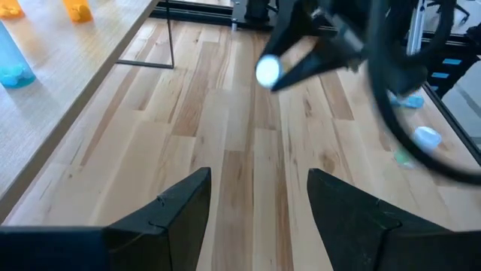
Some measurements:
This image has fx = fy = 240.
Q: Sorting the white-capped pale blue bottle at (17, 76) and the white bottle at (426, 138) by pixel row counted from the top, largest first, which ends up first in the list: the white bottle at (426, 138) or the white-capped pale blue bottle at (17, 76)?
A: the white bottle
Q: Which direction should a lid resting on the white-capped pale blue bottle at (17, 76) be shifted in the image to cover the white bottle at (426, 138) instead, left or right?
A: right
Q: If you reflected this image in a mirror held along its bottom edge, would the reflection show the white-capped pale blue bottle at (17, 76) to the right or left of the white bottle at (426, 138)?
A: left
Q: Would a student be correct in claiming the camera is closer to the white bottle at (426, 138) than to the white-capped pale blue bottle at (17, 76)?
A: no
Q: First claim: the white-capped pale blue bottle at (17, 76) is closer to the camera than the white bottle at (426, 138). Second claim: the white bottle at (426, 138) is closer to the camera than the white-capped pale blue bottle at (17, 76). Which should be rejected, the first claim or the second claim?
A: the second claim
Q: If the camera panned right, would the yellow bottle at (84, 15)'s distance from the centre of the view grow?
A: yes
